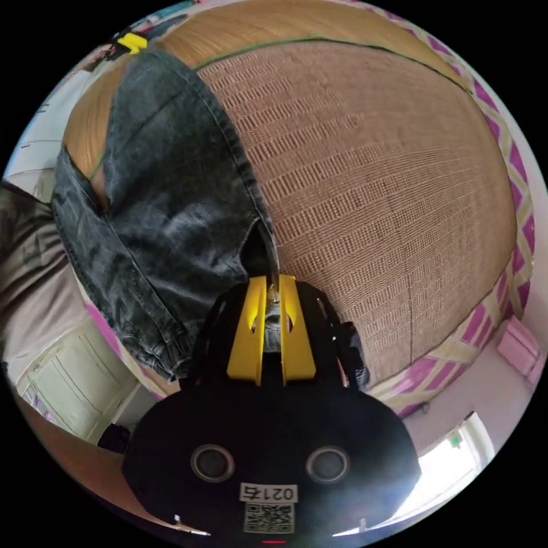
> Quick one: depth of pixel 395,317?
0.326 meters.
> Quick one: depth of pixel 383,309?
0.327 meters.
